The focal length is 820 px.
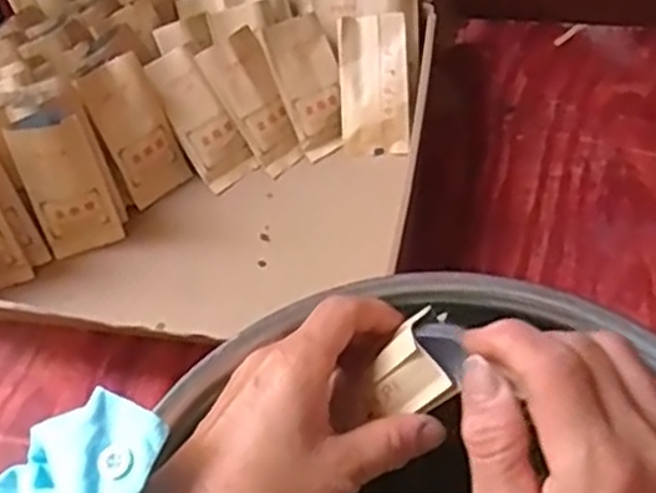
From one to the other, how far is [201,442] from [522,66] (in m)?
0.47

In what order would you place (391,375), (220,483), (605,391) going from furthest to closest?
(391,375) > (220,483) > (605,391)

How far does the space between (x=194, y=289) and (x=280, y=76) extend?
0.575 ft

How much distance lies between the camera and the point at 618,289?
21.97 inches

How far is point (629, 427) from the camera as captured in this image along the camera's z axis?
0.908 feet

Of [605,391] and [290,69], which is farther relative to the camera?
[290,69]

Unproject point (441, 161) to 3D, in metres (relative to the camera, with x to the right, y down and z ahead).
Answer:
(0.087, -0.066, 0.627)

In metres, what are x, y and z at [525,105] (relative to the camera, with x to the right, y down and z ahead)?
(0.161, -0.115, 0.662)

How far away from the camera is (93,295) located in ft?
1.88

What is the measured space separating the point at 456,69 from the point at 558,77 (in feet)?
0.28

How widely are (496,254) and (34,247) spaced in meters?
0.33

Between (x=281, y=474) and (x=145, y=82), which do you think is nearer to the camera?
(x=281, y=474)

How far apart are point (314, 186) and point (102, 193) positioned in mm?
158

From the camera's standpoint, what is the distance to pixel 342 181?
0.62m

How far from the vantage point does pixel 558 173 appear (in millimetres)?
620

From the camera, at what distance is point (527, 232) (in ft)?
1.94

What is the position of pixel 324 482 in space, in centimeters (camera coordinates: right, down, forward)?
(-0.2, 9.5, 33.1)

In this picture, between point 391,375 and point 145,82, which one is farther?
point 145,82

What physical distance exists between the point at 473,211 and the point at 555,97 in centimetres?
14.0

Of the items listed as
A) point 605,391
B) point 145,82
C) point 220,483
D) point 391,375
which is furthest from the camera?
point 145,82

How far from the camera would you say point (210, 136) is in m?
0.61

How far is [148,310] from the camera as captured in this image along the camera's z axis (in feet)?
1.85

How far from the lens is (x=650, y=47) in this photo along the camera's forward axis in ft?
2.27
